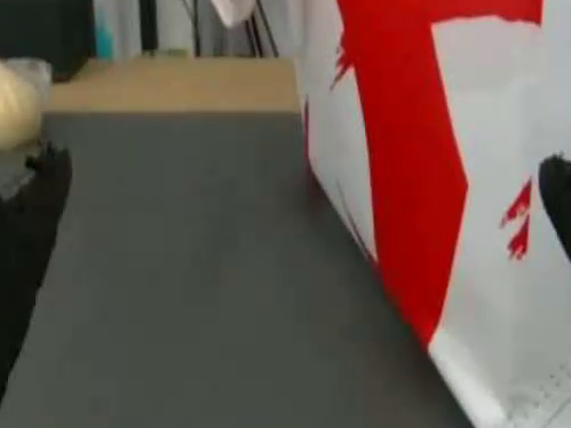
### Distance from the surface at x=22, y=25 to the surface at x=423, y=198?
(A) 62 cm
(B) 111 cm
(A) 62 cm

### Camera-wise, the surface at x=262, y=235 or the surface at x=346, y=414, which is closer?
(A) the surface at x=346, y=414
(B) the surface at x=262, y=235
(A) the surface at x=346, y=414

### Looking at this photo, what's the depth of the surface at x=423, y=198?
(A) 25 cm
(B) 13 cm
(A) 25 cm

### the surface at x=251, y=353 or the surface at x=147, y=184 nearer to camera
(A) the surface at x=147, y=184
(B) the surface at x=251, y=353
(B) the surface at x=251, y=353

### Could you figure out which of the surface at x=22, y=25 and the surface at x=196, y=190 is farther away?
(A) the surface at x=22, y=25
(B) the surface at x=196, y=190
(A) the surface at x=22, y=25

### how far is it the surface at x=251, y=353 to the surface at x=262, y=235
(A) 11 cm
(B) 20 cm
(C) 6 cm
(D) 35 cm
(A) 11 cm

